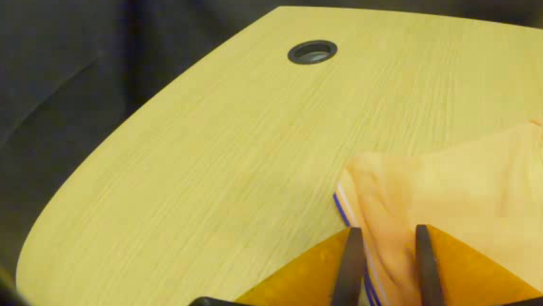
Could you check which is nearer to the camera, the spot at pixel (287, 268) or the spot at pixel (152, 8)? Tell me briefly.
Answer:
I'd say the spot at pixel (287, 268).
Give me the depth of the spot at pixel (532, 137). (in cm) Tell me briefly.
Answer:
15.1cm from the camera.
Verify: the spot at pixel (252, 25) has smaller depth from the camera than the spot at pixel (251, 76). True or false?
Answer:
False.
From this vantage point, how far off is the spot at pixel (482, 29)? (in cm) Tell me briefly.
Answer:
It's roughly 26.8cm from the lens.
